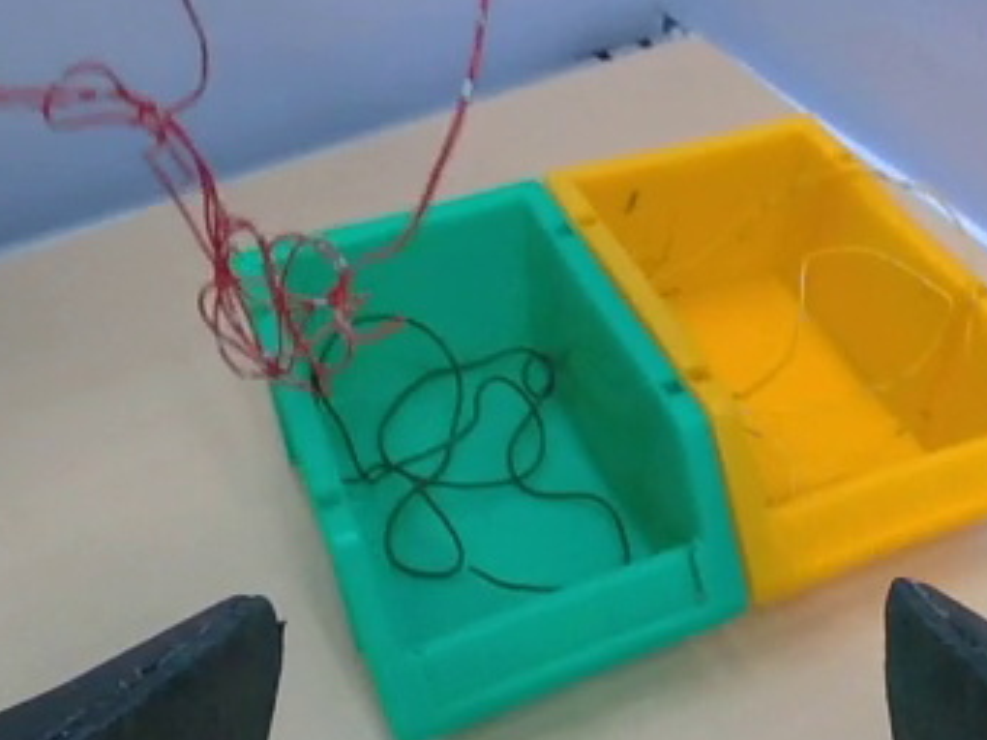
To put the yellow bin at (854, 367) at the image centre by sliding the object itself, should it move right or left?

left

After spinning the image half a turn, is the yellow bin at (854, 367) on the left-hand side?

yes

